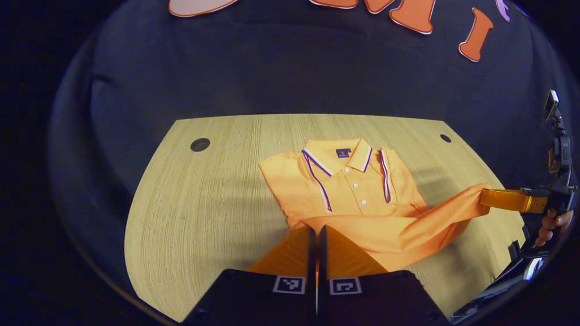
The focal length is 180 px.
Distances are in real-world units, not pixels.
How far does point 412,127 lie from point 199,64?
0.771 m

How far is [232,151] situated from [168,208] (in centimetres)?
22.9

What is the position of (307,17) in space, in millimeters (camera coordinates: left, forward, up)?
(-23, 305, 405)

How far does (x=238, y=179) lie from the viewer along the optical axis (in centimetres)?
37.8

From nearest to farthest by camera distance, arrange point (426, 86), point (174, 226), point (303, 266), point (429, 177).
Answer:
point (303, 266)
point (174, 226)
point (429, 177)
point (426, 86)

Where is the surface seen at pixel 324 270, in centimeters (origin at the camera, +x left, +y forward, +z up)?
(-1.6, 8.4, -7.0)

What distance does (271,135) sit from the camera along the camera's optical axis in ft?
1.628

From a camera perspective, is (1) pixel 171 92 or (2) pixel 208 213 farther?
(1) pixel 171 92

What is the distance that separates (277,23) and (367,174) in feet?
1.587

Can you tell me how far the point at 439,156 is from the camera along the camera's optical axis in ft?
1.412

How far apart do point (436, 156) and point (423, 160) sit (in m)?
0.071

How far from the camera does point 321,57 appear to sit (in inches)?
15.90

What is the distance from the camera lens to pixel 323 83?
47.9 centimetres

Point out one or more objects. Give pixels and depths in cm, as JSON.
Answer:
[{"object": "table", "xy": [204, 212], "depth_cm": 31.4}]

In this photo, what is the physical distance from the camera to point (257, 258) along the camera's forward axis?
254 millimetres

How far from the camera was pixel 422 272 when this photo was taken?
0.195 m

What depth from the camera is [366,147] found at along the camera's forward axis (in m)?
0.443

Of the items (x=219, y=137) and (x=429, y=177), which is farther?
(x=219, y=137)
